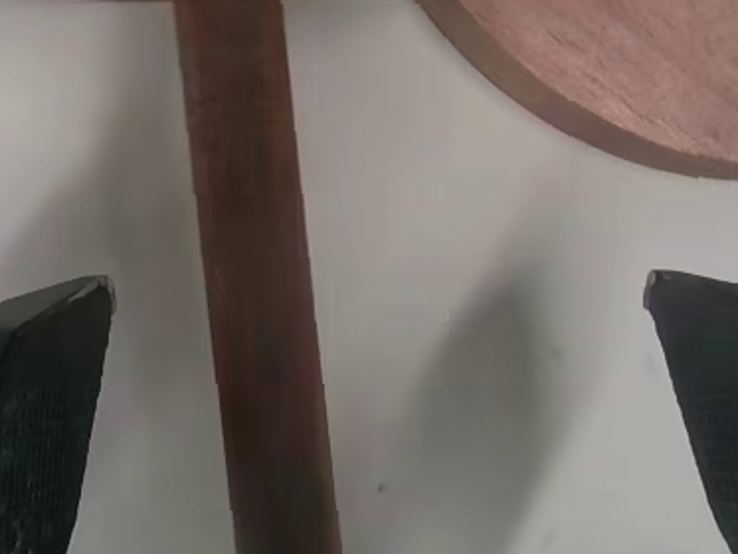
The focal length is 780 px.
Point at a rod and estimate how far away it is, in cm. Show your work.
Position in the image: (250, 347)
Opposite edges: (206, 291), (312, 279)
Apparent span = sqrt((312 - 206)^2 + (291 - 279)^2) = 107 px
True span ≈ 1.2 cm
Distance from the camera = focal length * true span / apparent span = 780 * 1.2 / 107 = 8.7 cm
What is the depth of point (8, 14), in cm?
12.5
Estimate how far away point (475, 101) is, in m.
0.13
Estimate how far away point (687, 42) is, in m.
0.12
